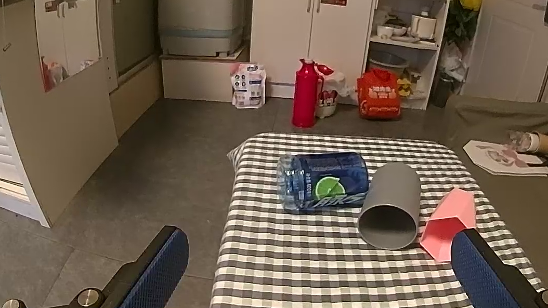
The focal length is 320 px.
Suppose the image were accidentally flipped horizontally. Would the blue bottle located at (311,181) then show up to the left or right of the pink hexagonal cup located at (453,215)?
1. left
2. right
2.
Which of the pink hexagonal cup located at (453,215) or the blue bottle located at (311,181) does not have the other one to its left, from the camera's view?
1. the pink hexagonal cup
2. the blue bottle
2.
